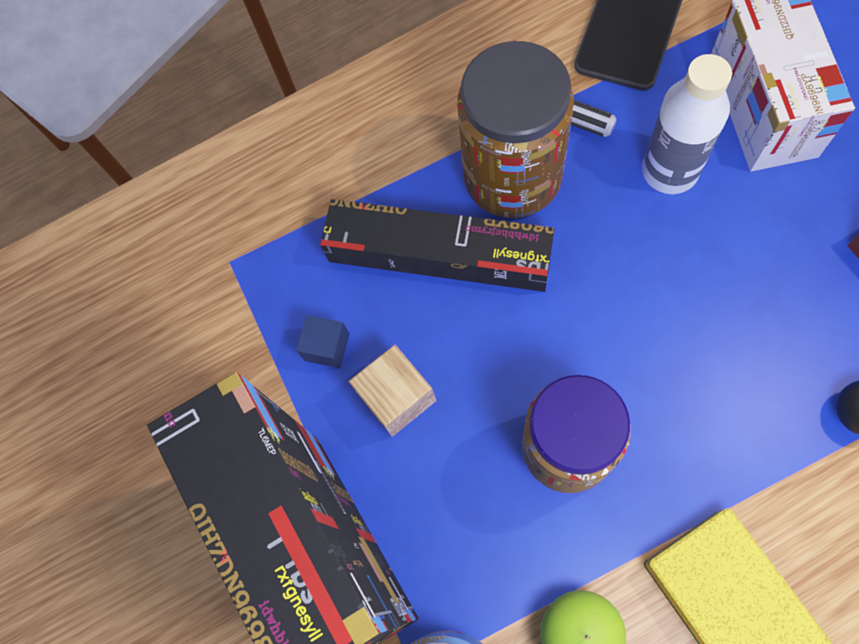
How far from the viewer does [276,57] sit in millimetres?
1584

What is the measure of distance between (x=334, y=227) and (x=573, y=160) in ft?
0.728

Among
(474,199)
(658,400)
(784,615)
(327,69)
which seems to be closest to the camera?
(784,615)

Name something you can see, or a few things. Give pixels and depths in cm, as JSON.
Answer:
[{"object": "bottle", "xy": [688, 126], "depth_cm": 61.2}, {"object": "jar", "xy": [514, 127], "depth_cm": 58.5}]

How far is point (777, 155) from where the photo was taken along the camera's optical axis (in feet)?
2.257

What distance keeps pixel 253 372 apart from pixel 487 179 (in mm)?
253

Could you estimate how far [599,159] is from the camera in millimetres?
724

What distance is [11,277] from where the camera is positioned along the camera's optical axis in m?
0.736

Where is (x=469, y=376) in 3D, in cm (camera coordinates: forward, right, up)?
(67.3, 3.3, -4.5)

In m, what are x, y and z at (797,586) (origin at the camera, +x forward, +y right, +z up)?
(0.603, 0.272, -0.196)

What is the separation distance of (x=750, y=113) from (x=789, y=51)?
0.055 metres

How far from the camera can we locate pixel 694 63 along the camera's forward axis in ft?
1.922

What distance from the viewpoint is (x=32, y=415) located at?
0.694 metres

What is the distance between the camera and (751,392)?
650mm

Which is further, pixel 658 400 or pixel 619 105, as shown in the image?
pixel 619 105

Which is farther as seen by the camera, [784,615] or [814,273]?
[814,273]

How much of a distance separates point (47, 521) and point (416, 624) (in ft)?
1.023

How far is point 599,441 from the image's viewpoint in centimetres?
54.3
